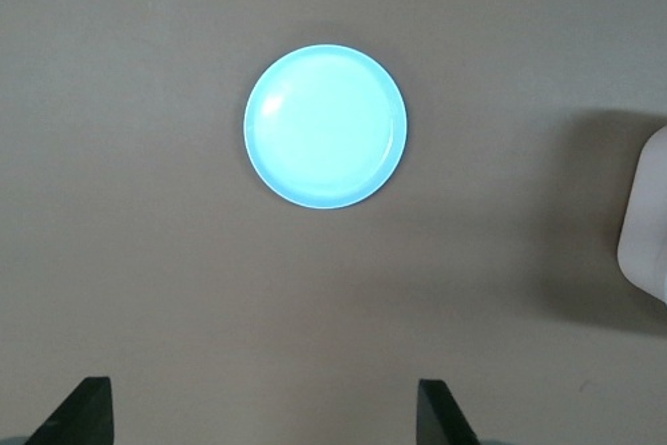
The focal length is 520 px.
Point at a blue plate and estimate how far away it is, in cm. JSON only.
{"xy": [326, 127], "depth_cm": 60.3}
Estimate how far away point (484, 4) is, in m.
0.584
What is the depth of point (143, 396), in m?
0.669
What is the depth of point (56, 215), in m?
0.639
